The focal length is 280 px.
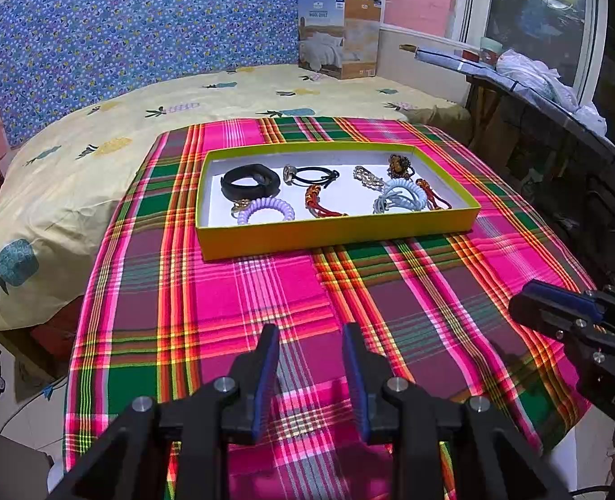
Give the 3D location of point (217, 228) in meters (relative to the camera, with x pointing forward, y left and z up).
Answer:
(0.195, 0.066, 0.016)

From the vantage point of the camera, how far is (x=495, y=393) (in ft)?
0.46

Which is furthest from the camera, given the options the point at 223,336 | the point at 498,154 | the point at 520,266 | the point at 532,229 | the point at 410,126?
the point at 498,154

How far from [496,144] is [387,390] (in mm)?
1399

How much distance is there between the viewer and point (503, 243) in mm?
266

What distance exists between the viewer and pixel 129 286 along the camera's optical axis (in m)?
0.19

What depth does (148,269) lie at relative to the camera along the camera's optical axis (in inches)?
7.96

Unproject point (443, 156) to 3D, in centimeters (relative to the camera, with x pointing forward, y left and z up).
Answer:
(42.0, -23.5, 16.3)

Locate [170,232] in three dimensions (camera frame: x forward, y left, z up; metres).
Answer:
(0.235, 0.128, 0.017)

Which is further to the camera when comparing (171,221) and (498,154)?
(498,154)

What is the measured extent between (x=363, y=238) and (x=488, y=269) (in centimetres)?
13.4

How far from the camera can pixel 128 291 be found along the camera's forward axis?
0.18m

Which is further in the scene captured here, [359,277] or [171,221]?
[171,221]

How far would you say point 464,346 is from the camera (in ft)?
0.56

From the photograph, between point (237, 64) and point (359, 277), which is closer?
point (359, 277)

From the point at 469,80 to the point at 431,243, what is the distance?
0.65 meters

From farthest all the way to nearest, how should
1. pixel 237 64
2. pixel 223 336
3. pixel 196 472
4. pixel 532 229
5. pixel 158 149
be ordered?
pixel 237 64 → pixel 158 149 → pixel 532 229 → pixel 223 336 → pixel 196 472

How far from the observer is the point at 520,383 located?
144 millimetres

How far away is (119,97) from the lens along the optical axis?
933 millimetres

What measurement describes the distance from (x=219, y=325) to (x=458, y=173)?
1.316 feet

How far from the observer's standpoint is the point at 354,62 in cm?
126.6

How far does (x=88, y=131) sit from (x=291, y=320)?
1.00m

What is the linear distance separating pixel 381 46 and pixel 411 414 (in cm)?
178.6
